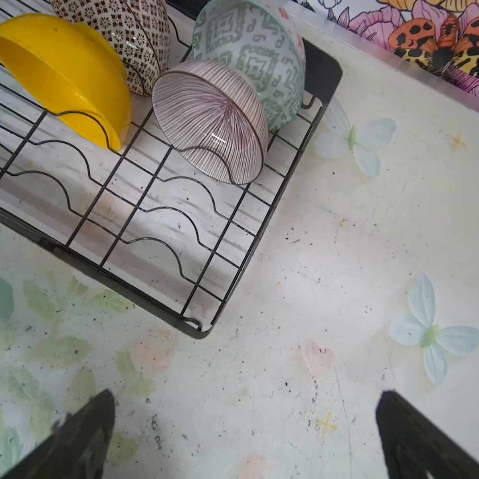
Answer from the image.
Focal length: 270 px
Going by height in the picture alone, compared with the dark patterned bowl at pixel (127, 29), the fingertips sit lower.
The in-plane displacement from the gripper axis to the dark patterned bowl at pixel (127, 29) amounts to 96 mm to the left and 144 mm up.
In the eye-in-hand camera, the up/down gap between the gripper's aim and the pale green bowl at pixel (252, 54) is 137 mm up.
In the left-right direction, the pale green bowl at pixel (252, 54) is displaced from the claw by 11 mm to the right.
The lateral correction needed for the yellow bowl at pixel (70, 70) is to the left.
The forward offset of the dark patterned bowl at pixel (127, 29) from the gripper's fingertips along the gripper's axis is 220 mm.
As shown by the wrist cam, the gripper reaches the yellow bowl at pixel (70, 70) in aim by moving up.
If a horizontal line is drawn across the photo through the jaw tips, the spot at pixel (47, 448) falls below it.
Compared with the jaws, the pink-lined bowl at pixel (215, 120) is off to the left.
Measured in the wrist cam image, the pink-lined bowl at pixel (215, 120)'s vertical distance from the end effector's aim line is 78 mm up.
